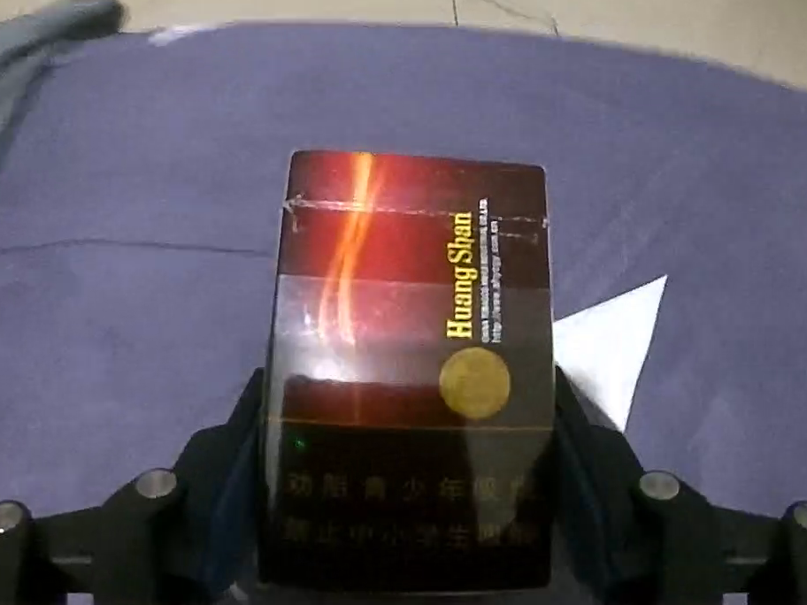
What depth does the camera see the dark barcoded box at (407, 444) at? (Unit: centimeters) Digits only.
8.9
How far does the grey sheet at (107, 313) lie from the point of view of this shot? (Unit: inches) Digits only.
5.1
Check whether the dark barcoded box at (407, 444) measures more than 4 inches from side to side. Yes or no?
no
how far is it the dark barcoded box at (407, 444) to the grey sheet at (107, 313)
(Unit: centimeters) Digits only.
9.0
